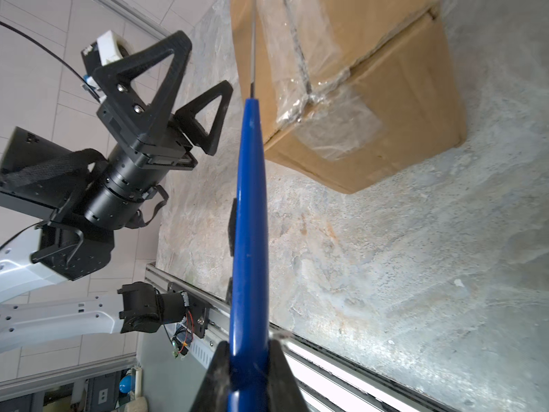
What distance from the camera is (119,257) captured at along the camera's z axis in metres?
0.678

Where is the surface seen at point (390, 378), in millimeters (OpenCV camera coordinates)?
(118, 166, 244)

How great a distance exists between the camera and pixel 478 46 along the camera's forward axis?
252mm

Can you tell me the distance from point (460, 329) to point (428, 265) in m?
0.054

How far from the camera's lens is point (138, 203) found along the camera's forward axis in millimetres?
251

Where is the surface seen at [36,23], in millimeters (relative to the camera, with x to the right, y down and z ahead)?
(-627, -452, 561)

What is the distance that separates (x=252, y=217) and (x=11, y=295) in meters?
0.371

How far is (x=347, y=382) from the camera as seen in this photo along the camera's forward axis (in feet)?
0.883

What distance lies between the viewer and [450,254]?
0.234 meters

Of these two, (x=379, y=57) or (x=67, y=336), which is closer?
(x=379, y=57)

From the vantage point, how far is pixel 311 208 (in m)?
0.340

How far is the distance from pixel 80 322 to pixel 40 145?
299mm

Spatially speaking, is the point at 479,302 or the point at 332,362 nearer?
the point at 479,302

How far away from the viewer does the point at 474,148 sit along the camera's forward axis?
23.8 centimetres

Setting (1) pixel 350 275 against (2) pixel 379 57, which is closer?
(2) pixel 379 57

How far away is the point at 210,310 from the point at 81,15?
854 millimetres

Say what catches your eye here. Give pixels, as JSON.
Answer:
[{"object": "blade", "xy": [253, 47]}]

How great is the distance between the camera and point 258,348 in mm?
71
